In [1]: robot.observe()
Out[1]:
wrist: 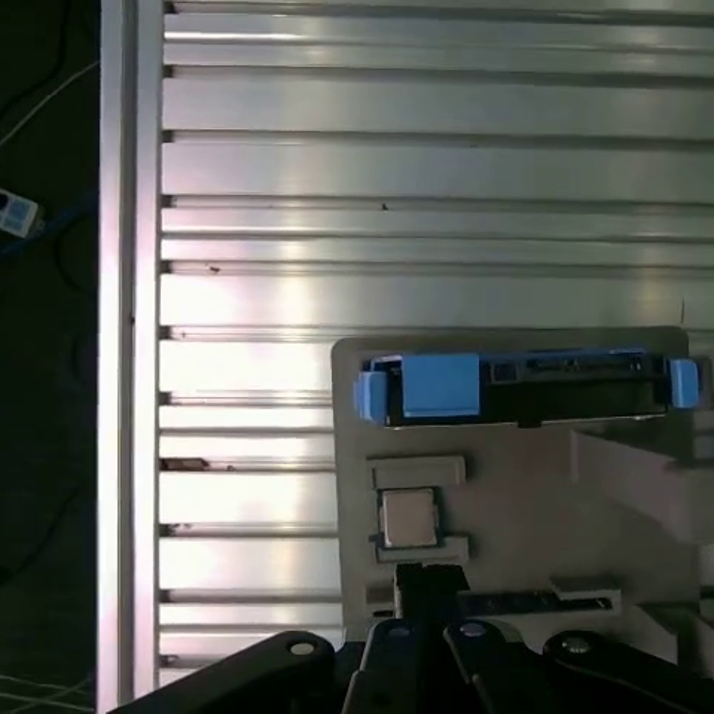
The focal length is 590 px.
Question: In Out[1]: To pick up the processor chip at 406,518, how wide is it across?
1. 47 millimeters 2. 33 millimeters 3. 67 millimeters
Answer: 2.

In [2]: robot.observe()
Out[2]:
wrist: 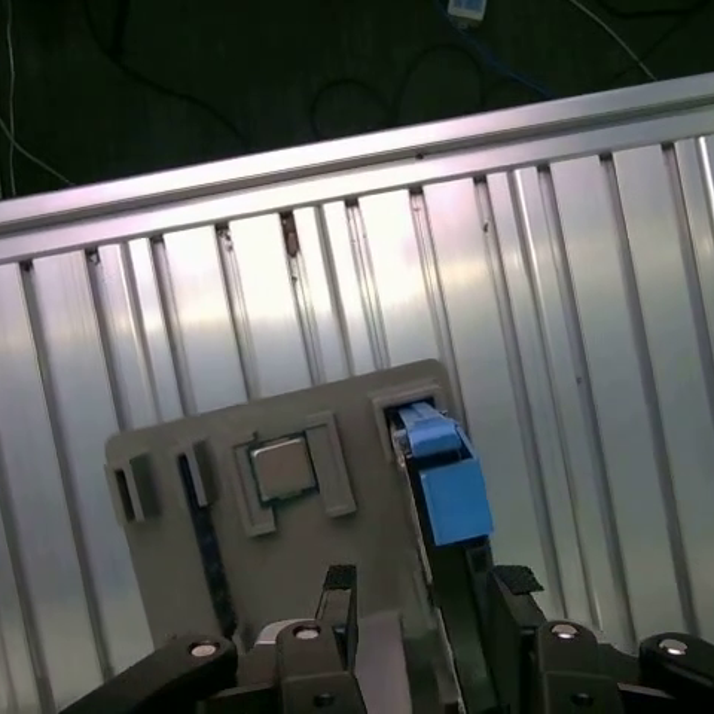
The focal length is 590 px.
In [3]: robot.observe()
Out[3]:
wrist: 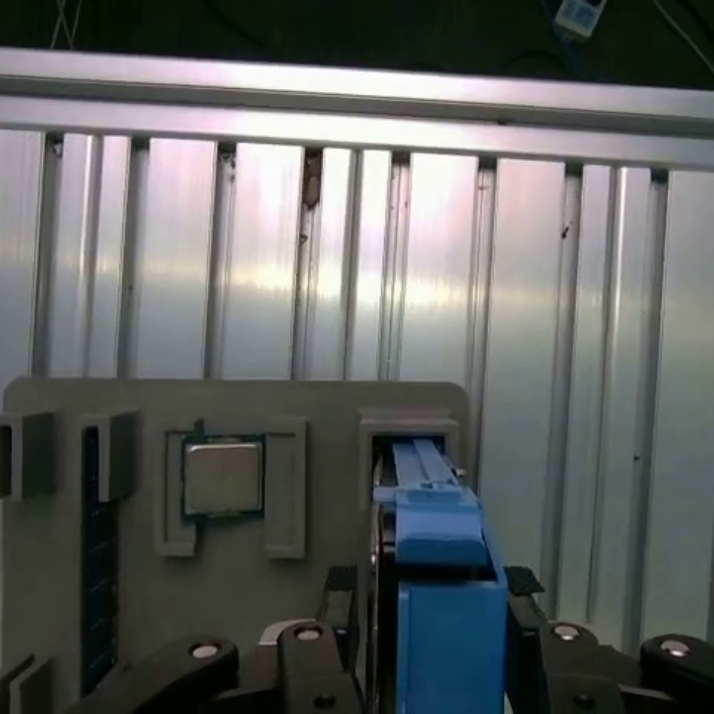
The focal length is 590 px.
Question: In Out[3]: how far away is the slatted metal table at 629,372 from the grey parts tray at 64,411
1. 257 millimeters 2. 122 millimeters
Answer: 1.

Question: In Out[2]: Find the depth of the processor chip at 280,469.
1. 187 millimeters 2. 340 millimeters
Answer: 2.

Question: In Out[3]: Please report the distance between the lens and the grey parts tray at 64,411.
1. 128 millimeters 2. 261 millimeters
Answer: 2.

